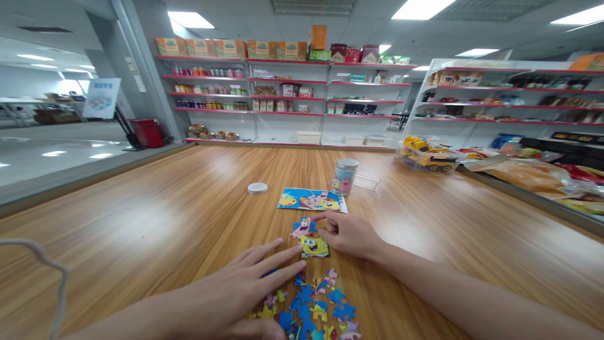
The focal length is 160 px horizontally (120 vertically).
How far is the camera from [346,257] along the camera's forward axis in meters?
0.278

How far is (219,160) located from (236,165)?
9.6cm

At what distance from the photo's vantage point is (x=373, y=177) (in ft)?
1.884

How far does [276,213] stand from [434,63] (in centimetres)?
317.8

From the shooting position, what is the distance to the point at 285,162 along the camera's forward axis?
0.664 metres

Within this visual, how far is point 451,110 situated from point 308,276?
3669 millimetres

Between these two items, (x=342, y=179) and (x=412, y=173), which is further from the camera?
(x=412, y=173)

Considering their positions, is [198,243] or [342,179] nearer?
[198,243]

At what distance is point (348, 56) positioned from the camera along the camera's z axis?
6.560 feet

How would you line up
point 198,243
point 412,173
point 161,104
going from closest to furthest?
point 198,243 → point 412,173 → point 161,104

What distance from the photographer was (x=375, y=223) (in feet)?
1.163

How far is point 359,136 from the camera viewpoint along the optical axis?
9.453ft

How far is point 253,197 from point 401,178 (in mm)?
496

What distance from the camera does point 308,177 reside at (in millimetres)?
546

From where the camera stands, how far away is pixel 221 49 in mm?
1983

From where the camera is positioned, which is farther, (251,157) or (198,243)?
(251,157)

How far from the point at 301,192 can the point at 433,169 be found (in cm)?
54.6

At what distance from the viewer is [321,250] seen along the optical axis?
0.288 meters

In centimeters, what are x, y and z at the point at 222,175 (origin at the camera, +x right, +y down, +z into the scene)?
(-26.1, 2.3, 54.3)

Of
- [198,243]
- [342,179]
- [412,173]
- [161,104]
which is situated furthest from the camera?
[161,104]

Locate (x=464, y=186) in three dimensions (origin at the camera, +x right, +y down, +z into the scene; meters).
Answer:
(0.513, 0.066, 0.522)

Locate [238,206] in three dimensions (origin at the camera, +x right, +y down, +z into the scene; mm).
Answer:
(-149, 112, 393)

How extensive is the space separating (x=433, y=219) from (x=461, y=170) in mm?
427
